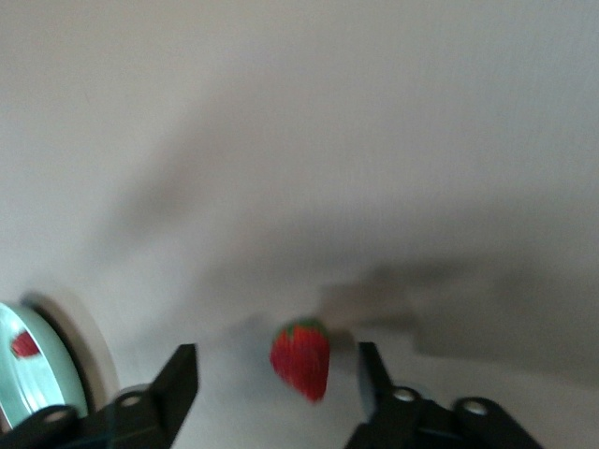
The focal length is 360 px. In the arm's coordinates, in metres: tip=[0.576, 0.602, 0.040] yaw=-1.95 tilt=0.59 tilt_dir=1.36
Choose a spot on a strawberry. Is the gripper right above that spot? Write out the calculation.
Strawberry: at (300, 360)
Going straight down, the gripper lands at: (308, 333)
Error right in the picture ≈ 0.000 m
Error up in the picture ≈ -0.012 m
Picture right, in the arm's axes = (cos(yaw), sin(yaw)) = (cos(-1.95), sin(-1.95)) = (-0.370, -0.929)
Picture up, in the arm's axes = (-sin(yaw), cos(yaw)) = (0.929, -0.370)
Move = error right * picture right + error up * picture up = 0.000 * (-0.370, -0.929) + (-0.012) * (0.929, -0.370) = (-0.011, 0.004) m
New position = tip + move = (0.576, 0.602) + (-0.011, 0.004) = (0.565, 0.606) m
Distance to move = sqrt((-0.011)^2 + 0.004^2) = 0.012 m
Lined up (within 0.02 m)? 0.012 < 0.02, so yes
